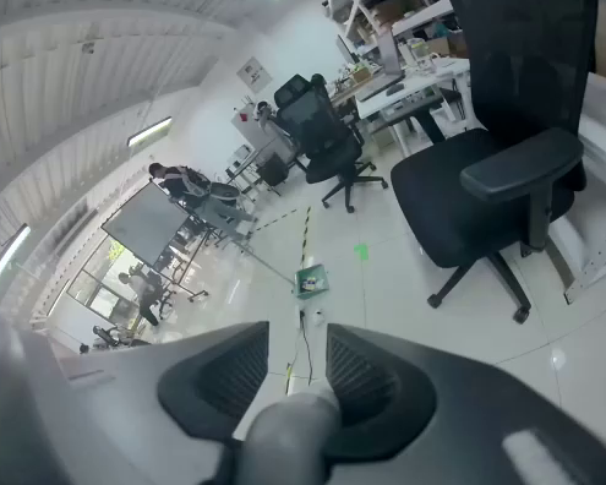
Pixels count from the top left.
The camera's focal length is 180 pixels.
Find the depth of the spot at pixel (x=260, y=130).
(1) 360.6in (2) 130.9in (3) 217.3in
2
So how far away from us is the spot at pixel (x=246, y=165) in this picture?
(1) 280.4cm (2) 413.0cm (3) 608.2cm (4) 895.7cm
1
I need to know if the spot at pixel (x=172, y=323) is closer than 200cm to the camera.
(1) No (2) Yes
1
